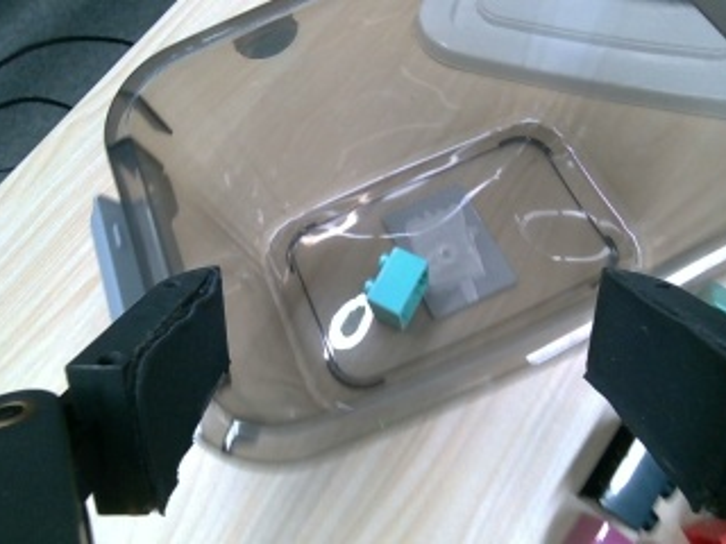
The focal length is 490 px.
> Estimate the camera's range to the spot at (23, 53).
1286 mm
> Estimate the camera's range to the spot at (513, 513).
237 mm
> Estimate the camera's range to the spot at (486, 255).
281 mm
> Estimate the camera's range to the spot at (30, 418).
61 mm
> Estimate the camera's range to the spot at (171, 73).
192 mm
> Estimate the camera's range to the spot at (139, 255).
166 mm
